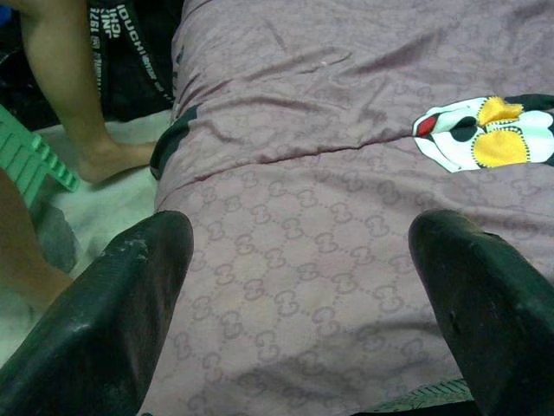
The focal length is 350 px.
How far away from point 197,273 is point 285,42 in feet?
1.040

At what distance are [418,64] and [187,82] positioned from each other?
0.901ft

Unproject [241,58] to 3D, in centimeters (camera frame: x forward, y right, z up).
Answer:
(41.8, -4.1, 17.6)

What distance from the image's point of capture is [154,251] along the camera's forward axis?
73 millimetres

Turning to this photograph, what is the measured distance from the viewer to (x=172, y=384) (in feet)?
0.654

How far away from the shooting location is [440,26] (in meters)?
0.393

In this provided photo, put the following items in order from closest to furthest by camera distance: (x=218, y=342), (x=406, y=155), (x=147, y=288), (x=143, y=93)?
(x=147, y=288) < (x=218, y=342) < (x=406, y=155) < (x=143, y=93)

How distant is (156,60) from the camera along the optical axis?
3.246 ft

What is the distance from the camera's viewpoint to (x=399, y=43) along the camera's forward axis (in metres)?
0.376

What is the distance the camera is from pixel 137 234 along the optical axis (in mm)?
76

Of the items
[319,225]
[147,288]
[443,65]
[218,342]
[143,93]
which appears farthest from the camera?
[143,93]

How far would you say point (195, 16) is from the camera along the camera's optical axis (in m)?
0.557

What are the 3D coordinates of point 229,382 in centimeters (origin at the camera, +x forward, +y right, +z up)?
(18.6, -2.5, -9.3)

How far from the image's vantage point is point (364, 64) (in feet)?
1.161

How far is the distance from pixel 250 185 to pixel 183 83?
0.271 metres

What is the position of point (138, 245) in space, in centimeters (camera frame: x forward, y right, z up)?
(7.1, -2.8, -0.8)

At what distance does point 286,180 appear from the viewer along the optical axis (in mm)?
261

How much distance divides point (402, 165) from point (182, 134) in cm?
21.4

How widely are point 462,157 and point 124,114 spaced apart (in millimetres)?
1016

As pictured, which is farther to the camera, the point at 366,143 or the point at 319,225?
the point at 366,143

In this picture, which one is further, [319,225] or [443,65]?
[443,65]

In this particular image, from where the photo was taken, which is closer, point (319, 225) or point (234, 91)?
point (319, 225)

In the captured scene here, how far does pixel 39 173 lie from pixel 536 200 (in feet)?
2.986
